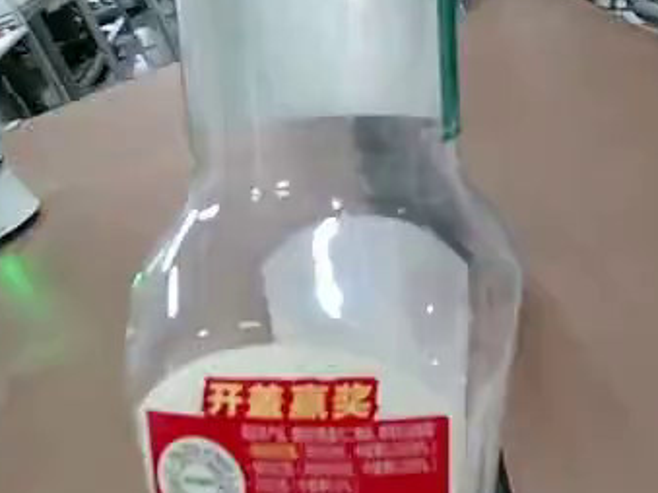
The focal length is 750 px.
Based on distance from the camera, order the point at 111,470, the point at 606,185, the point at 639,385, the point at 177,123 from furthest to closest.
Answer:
the point at 177,123
the point at 606,185
the point at 111,470
the point at 639,385

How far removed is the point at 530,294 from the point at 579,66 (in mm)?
469

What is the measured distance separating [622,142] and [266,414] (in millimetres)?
750

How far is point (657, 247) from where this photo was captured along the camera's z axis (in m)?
0.609

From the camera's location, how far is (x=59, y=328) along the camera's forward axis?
87.3 cm

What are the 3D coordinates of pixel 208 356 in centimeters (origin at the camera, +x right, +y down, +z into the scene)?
(-1.6, 1.4, 10.2)

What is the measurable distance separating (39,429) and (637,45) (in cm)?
83.0

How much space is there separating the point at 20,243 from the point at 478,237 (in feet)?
3.663

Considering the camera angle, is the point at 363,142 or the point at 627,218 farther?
the point at 627,218

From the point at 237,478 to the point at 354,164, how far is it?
0.150ft

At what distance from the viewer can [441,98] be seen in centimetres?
10.8

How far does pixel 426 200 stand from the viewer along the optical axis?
0.108 meters

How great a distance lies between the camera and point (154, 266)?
0.372ft

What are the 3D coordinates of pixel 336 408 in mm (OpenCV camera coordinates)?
(1, 21, 99)

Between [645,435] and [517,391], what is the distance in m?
0.099

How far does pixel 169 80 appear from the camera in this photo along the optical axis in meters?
1.630

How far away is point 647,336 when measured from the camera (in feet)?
1.751

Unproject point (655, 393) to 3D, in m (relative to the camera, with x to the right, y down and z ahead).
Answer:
(0.220, 0.099, 0.491)

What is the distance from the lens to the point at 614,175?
28.38 inches

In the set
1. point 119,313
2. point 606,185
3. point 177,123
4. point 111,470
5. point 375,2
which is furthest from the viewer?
point 177,123

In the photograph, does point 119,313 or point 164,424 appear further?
point 119,313

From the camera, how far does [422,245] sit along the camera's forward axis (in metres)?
0.107

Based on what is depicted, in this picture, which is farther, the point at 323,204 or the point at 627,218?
the point at 627,218
